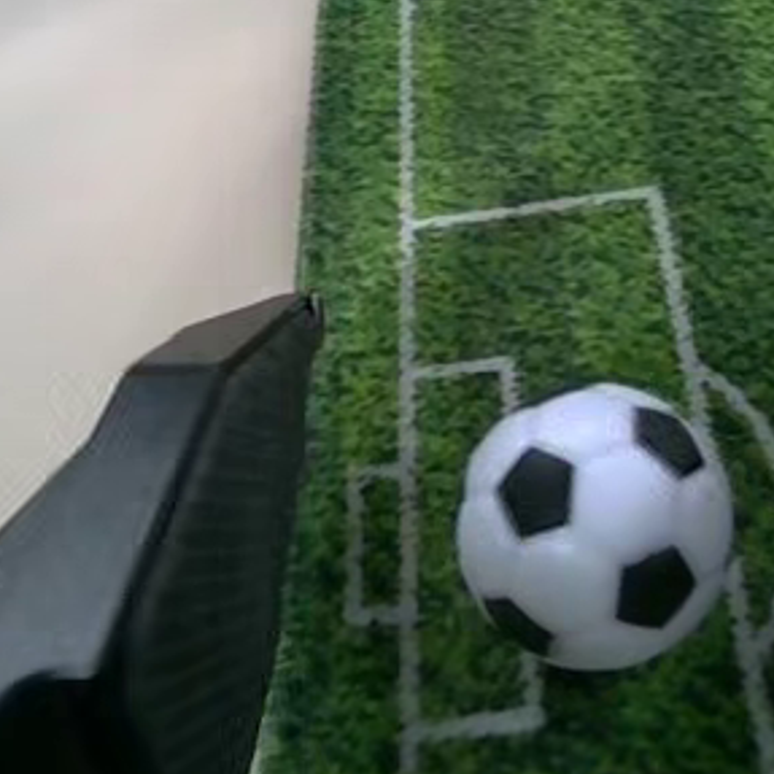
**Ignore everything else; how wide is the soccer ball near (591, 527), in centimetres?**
2.4 cm

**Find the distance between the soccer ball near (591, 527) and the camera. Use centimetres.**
8.6 cm

